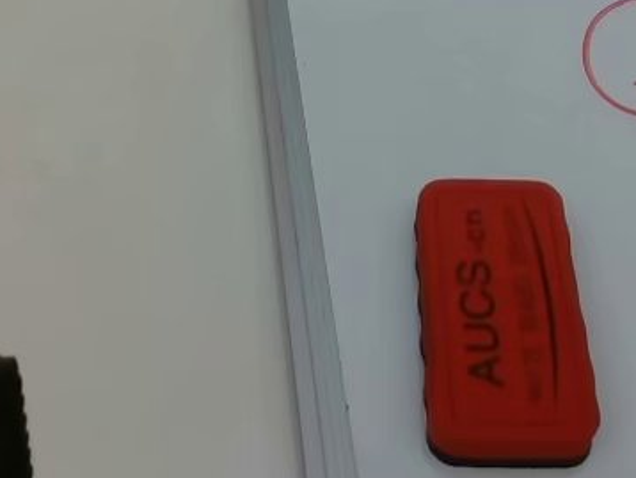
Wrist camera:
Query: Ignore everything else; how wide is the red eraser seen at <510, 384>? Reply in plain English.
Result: The real-world width of the red eraser seen at <510, 384> is close to 5.7 centimetres.
